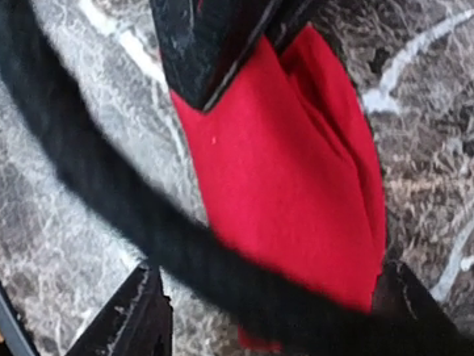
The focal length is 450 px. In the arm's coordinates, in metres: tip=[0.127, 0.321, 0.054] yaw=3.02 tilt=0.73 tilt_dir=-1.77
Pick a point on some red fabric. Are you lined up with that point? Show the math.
Red fabric: pixel (284, 149)
Spot straight below the gripper: (268, 273)
Error right in the image ≈ 0.004 m
Error up in the image ≈ 0.028 m
Image right, in the arm's axes = (cos(yaw), sin(yaw)) = (cos(3.02), sin(3.02)) = (-0.993, 0.121)
Image up, in the arm's axes = (-sin(yaw), cos(yaw)) = (-0.121, -0.993)
Move = error right * image right + error up * image up = 0.004 * (-0.993, 0.121) + 0.028 * (-0.121, -0.993) = (-0.007, -0.027) m
Goal = tip + move = (0.127, 0.321) + (-0.007, -0.027) = (0.120, 0.294) m
Distance to move = sqrt((-0.007)^2 + (-0.027)^2) = 0.028 m
Lined up (within 0.02 m)? 0.028 >= 0.02, so no
